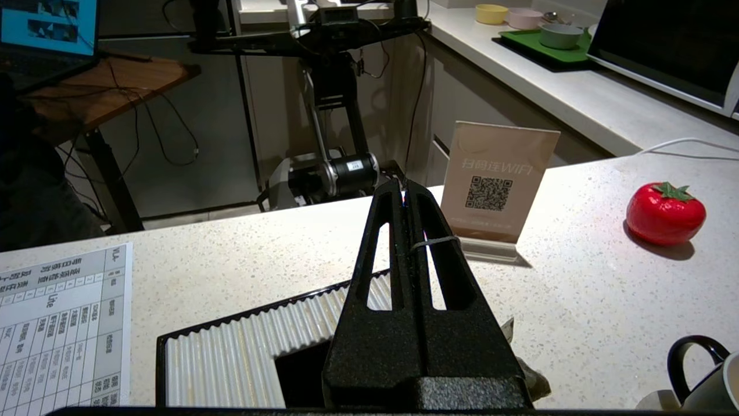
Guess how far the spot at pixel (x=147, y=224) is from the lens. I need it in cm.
About 167.0 centimetres from the camera.
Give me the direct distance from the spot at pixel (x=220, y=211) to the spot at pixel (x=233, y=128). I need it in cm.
roughly 41.6 centimetres
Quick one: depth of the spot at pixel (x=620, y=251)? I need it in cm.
Roughly 46.5 centimetres.
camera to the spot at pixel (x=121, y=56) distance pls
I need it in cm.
Maybe 105.7 centimetres.
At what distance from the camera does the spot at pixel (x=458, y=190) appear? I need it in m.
It's about 0.423 metres away.
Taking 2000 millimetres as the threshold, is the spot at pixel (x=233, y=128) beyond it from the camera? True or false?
False
